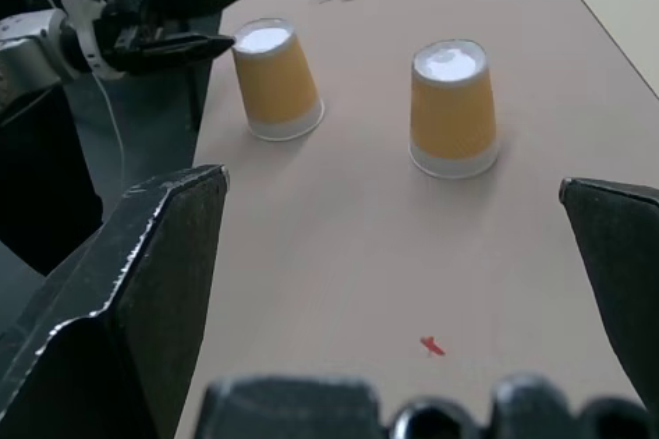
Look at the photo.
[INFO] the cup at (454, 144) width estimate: 5.9 cm
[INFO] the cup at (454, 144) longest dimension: 10.0 cm
